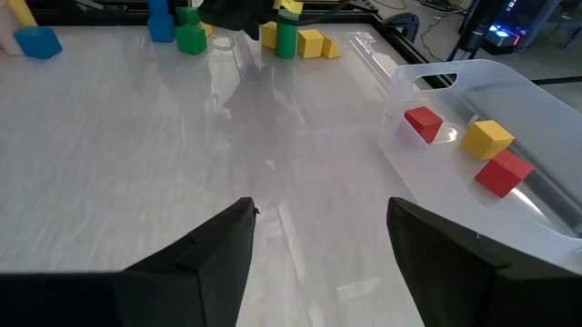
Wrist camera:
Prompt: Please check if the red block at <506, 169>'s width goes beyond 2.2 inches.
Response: no

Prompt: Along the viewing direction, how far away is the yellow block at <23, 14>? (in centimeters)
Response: I'd say 39.3 centimeters.

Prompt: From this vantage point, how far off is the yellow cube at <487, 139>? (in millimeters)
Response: 309 millimeters or so.

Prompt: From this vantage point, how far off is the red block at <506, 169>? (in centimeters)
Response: That's 27.4 centimeters.

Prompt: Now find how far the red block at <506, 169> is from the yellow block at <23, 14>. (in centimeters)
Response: I get 60.7 centimeters.

